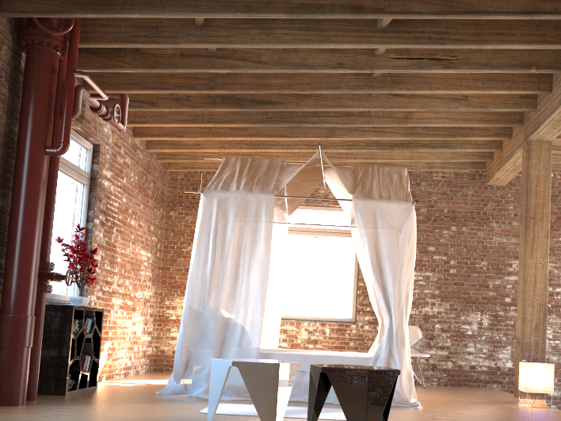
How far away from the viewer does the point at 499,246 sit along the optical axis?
10534mm

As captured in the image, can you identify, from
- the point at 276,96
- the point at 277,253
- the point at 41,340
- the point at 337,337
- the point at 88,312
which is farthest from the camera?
the point at 337,337

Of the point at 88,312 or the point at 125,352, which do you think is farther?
the point at 125,352

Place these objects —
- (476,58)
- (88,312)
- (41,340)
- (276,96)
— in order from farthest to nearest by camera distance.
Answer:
(276,96), (88,312), (476,58), (41,340)

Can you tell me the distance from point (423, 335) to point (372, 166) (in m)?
3.46

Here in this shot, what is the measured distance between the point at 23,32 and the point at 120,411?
3205 mm

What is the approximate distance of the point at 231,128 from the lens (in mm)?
9327

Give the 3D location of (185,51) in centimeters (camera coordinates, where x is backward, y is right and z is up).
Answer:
(-705, -90, 151)

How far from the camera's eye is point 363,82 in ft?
24.5

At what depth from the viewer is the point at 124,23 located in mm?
6516

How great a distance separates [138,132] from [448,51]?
436cm

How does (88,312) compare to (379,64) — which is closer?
(379,64)

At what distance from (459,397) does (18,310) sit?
5165mm

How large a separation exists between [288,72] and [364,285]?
4.54 metres

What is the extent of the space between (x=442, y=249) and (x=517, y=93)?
11.0 feet

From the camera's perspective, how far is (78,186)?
25.9ft

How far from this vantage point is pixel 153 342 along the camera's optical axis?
1067 centimetres

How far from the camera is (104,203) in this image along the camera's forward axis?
8.42m

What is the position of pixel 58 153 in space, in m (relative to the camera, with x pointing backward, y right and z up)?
(-6.12, -1.83, 0.46)

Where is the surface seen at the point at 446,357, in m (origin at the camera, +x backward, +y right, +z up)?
(-10.31, 2.53, -2.24)

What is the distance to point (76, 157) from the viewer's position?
7823 mm

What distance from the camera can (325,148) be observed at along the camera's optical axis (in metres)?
9.78
